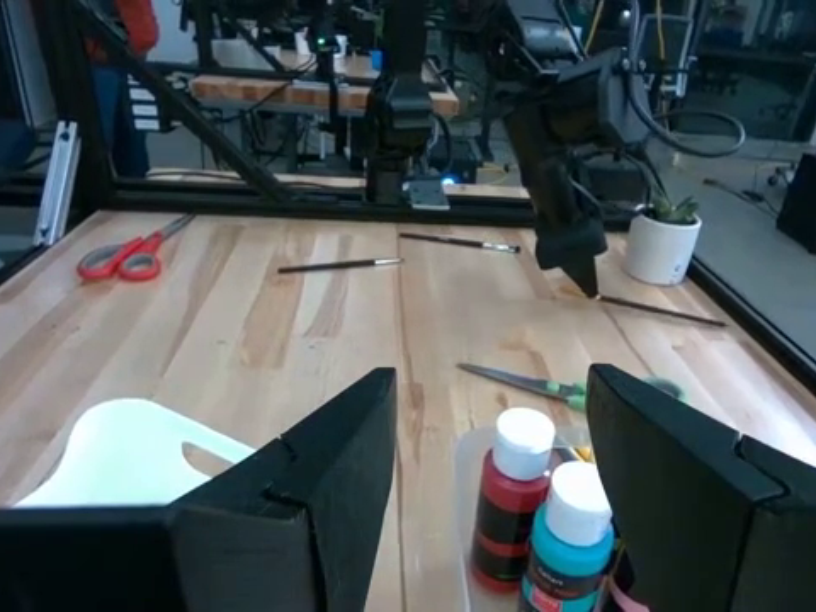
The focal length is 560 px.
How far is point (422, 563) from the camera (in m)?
0.30
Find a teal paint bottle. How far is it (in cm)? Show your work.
Position in the image: (573, 536)
Opposite edges: (533, 533), (610, 547)
Size in the image = √((610 - 533)² + (547 - 533)²) = 78 px
Physical size ≈ 3.2 cm
Depth = focal length · physical size / size in the image = 560 · 3.2 / 78 = 23.0 cm
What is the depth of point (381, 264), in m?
0.62
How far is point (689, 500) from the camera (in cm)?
7.1
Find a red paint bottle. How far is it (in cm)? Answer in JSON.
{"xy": [515, 459], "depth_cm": 24.2}
